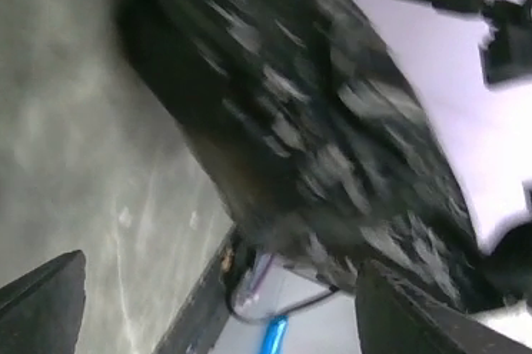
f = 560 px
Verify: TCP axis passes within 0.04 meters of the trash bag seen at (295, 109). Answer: yes
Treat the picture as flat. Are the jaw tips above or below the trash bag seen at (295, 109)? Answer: below
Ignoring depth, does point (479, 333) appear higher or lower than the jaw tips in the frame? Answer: lower
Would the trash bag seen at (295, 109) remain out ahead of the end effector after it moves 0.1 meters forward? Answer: no
